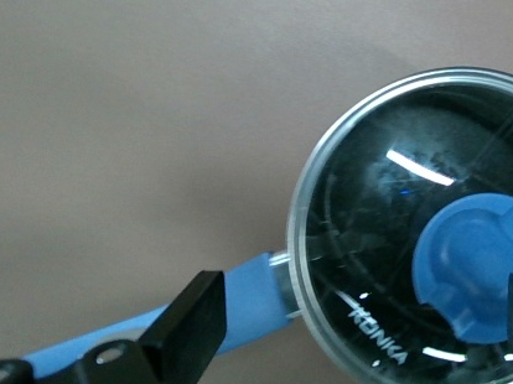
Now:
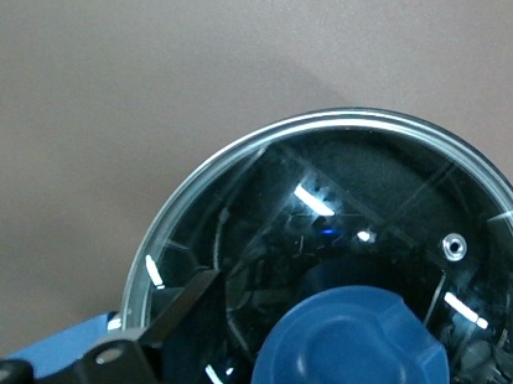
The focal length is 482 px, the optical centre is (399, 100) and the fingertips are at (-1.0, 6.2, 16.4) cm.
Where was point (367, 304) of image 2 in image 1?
[488, 208]
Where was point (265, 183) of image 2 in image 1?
[375, 143]
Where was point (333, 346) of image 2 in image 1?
[467, 242]
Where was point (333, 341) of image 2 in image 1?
[466, 238]
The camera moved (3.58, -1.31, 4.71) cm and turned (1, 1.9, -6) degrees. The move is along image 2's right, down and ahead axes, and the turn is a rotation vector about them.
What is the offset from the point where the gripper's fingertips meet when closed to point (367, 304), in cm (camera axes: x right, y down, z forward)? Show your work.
Match in image 1: (488, 208)
Lens distortion: small
Corrected for the turn = (488, 208) rotated by (-1, -1.9, 6) degrees = (460, 224)
Shift in x = 460 - 367 = 93 px
Pixels from centre = 460 - 399 = 61 px
Depth = (focal length * move right - pixels from centre * move ahead) / shift = (482 * 3.58 - 61 * 4.71) / 93 = (1725.56 - 287.31) / 93 = 1438.25 / 93 = 15.5 cm
Right of the camera = (x - centre x) * depth / focal length = (367 - 399) * 15.5 / 482 = -1.0 cm
Down from the camera = (y - centre y) * depth / focal length = (304 - 100) * 15.5 / 482 = 6.6 cm
Offset = (right, down, depth) - fingertips = (-1.0, 6.6, 15.5) - (-1.0, 6.2, 16.4) = (0.0, 0.4, -0.9) cm
Would the fingertips close on that exact spot? yes
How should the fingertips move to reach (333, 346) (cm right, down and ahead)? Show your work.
Match in image 1: (467, 242)
Lens distortion: small
Corrected for the turn = (467, 242) rotated by (-1, -1.9, 6) degrees = (435, 256)
Shift in x = 435 - 333 = 102 px
Pixels from centre = 435 - 399 = 36 px
Depth = (focal length * move right - pixels from centre * move ahead) / shift = (482 * 3.58 - 36 * 4.71) / 102 = (1725.56 - 169.56) / 102 = 1556 / 102 = 15.3 cm
Right of the camera = (x - centre x) * depth / focal length = (333 - 399) * 15.3 / 482 = -2.1 cm
Down from the camera = (y - centre y) * depth / focal length = (346 - 100) * 15.3 / 482 = 7.8 cm
Offset = (right, down, depth) - fingertips = (-2.1, 7.8, 15.3) - (-1.0, 6.2, 16.4) = (-1.1, 1.6, -1.1) cm
Would the fingertips close on that exact spot? maybe
